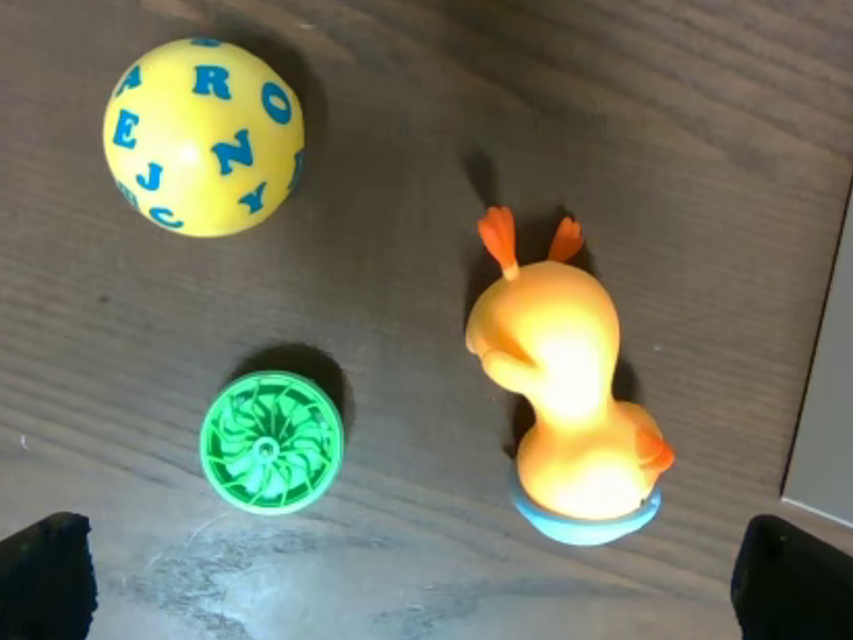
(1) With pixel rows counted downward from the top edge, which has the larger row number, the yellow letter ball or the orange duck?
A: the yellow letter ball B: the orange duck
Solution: B: the orange duck
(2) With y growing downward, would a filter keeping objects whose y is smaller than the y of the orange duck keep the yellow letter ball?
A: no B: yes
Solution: B: yes
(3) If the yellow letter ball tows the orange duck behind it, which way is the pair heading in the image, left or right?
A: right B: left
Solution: B: left
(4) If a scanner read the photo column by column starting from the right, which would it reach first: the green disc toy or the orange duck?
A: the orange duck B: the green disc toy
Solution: A: the orange duck
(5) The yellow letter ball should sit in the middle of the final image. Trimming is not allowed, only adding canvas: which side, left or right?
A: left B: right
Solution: A: left
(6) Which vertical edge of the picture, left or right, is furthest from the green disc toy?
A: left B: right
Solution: B: right
